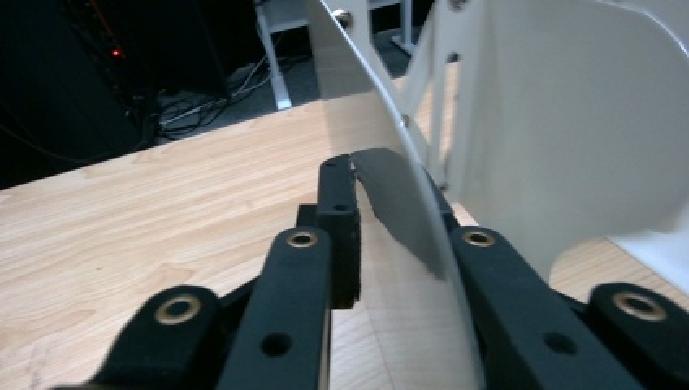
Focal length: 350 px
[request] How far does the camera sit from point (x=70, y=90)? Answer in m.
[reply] 1.201 m
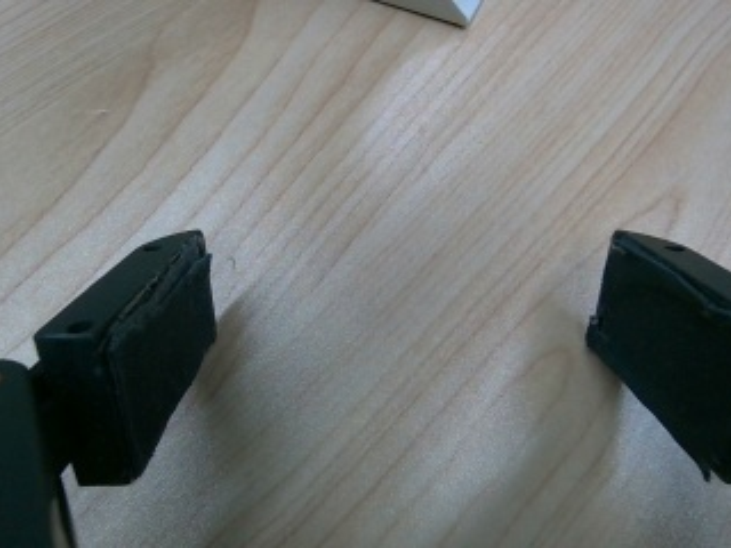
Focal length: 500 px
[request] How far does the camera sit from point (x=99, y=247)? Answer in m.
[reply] 0.110 m
